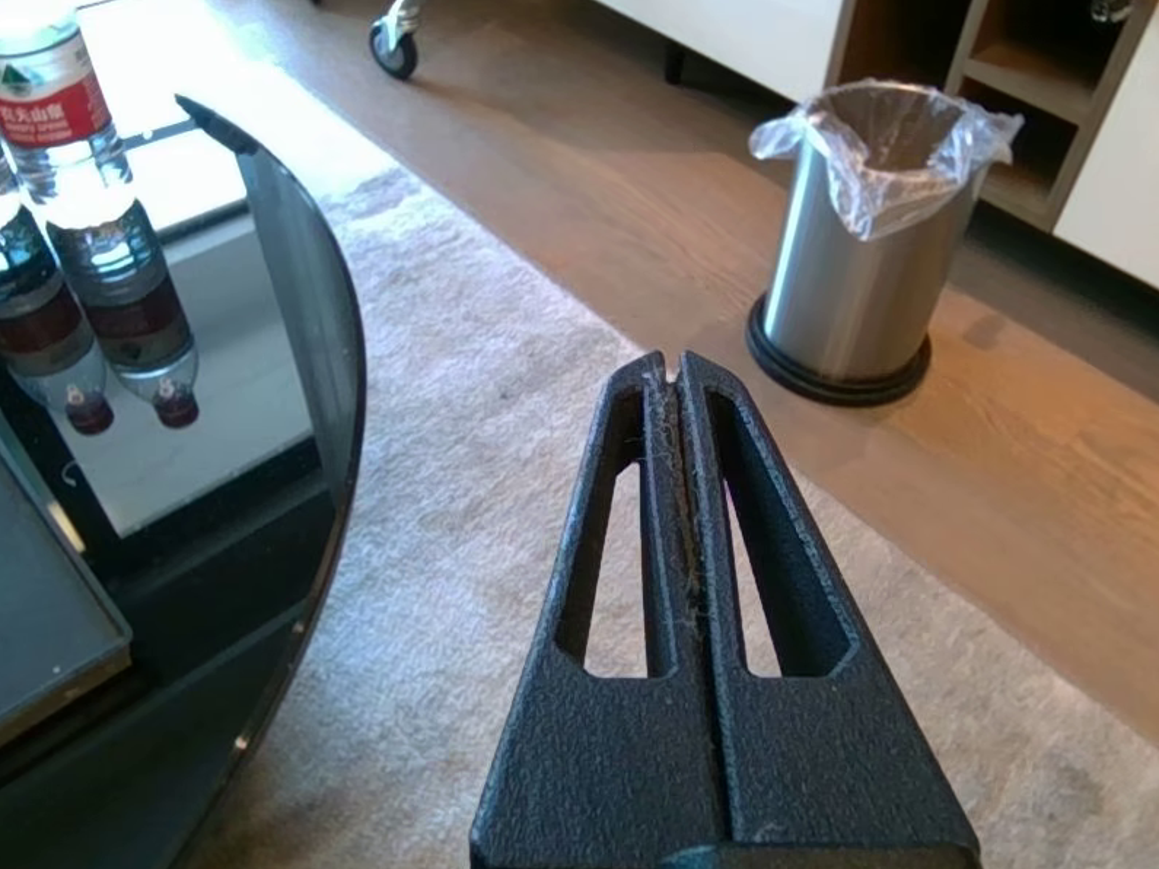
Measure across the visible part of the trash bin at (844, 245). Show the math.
Actual size ≈ 36.2 cm
Edges: (793, 389), (902, 85)
Size in pixels = √((902 − 793)² + (389 − 85)²) = 323 px
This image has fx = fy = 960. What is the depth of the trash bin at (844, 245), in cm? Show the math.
Distance = focal length × actual size / size in pixels = 960 × 36.2 / 323 = 107.6 cm
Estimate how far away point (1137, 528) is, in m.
1.026
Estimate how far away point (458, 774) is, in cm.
82.7
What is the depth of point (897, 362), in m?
1.126
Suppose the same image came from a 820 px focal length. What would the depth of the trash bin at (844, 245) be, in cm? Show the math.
Distance = focal length × actual size / size in pixels = 820 × 36.2 / 323 = 91.9 cm
